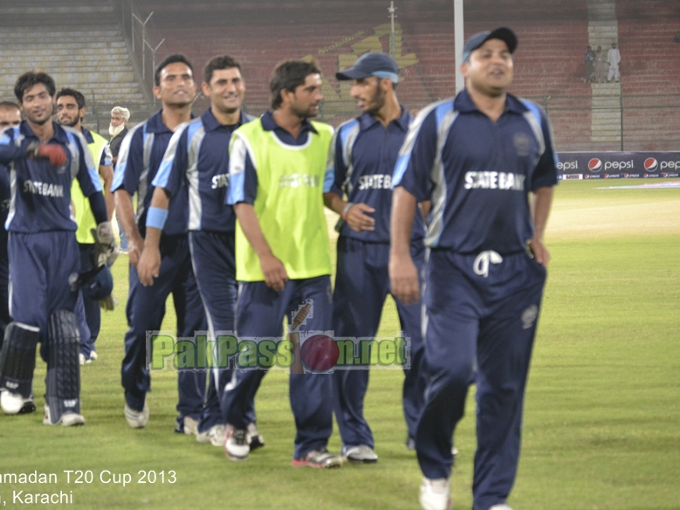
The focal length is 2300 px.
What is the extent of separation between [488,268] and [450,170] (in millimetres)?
461

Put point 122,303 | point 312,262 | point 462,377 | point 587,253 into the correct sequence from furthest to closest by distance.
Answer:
point 587,253 > point 122,303 > point 312,262 > point 462,377

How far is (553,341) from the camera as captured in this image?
2015 centimetres

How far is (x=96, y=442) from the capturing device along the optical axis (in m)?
13.2

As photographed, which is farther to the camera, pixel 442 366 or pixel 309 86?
pixel 309 86

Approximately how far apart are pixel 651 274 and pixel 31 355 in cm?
1544

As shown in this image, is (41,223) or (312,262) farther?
(41,223)

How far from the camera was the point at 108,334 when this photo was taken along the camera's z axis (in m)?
22.5

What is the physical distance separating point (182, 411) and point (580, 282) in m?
14.4

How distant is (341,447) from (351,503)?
6.85 feet

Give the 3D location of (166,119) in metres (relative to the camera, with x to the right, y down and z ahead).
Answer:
(-1.06, -0.83, 14.00)

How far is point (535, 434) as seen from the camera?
13230mm

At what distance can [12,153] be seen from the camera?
13.7 m

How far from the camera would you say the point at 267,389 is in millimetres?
16563

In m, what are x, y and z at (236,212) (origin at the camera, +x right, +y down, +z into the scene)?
(-0.52, -0.21, 11.61)

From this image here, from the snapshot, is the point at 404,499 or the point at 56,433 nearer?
the point at 404,499

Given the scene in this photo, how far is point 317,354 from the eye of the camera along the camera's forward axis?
11612mm

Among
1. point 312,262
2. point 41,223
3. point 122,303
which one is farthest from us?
point 122,303

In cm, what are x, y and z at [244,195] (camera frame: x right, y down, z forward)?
(-48, -30, 1154)

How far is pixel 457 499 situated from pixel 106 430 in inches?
147

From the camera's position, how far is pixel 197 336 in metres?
13.7

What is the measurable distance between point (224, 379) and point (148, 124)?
6.71 feet

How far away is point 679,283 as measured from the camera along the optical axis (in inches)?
1052
